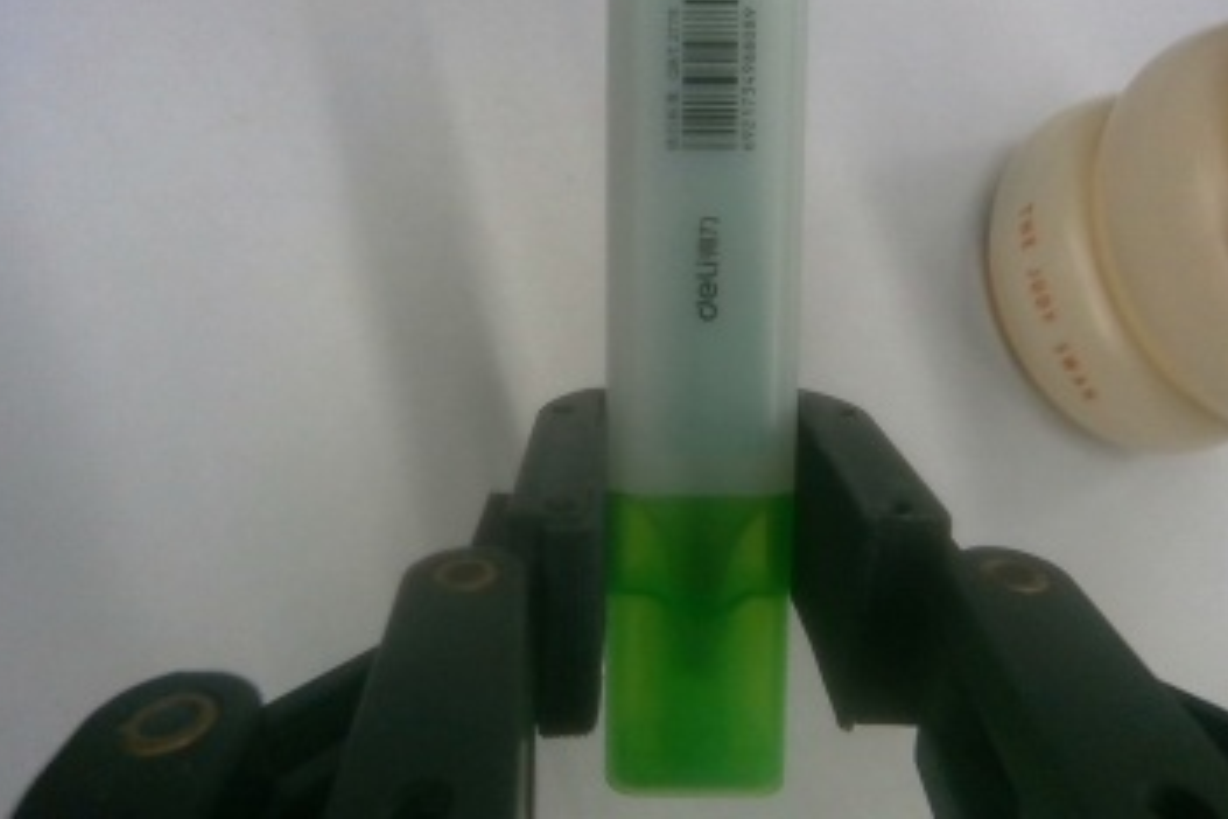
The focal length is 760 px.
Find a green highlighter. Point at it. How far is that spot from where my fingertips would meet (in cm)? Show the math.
Where the fingertips would meet: pixel (688, 444), depth ≈ 11.2 cm
Green highlighter: pixel (697, 414), depth ≈ 7.7 cm
Forward = object depth − fingertip depth = 7.7 − 11.2 = -3.5 cm
Right of the fingertips ≈ -0.2 cm
Down from the fingertips ≈ -0.5 cm
Distance = √(forward² + right² + down²) = √((-3.5)² + (-0.2)² + (-0.5)²) = 3.5 cm
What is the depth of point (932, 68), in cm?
22.2
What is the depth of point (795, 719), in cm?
16.6
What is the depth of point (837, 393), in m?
0.187
